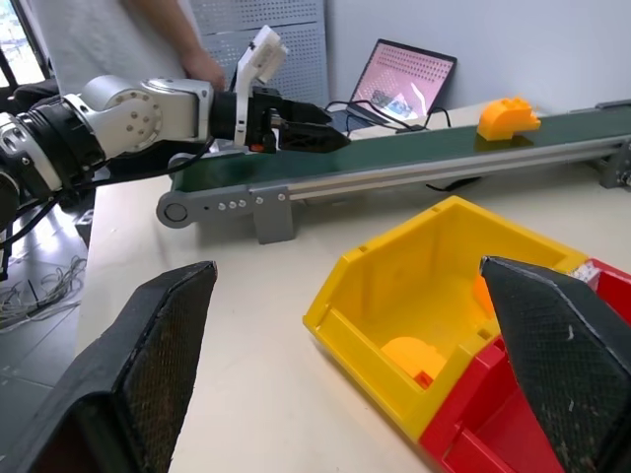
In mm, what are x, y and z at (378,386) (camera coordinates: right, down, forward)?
(44, 98, 250)

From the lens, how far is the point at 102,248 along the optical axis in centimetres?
45.6

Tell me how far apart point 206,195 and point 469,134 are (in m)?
0.336

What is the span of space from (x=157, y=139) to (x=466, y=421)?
354 millimetres

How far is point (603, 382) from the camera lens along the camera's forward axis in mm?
62

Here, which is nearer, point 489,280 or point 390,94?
point 489,280

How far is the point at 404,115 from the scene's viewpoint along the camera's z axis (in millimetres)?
1013

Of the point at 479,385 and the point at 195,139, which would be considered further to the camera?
the point at 195,139

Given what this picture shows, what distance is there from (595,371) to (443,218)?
0.284m

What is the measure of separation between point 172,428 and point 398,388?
0.197m

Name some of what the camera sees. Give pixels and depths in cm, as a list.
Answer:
- person (147, 30): 82.5 cm

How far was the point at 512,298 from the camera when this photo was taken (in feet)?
0.294

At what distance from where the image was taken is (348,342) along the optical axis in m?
0.272

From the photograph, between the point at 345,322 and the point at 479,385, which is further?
the point at 345,322

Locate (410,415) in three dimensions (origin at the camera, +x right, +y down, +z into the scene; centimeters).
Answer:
(6.0, 10.8, 23.0)

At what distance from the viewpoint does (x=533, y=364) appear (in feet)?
0.260

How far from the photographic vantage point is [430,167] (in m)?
0.428

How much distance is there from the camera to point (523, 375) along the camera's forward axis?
8.3 cm
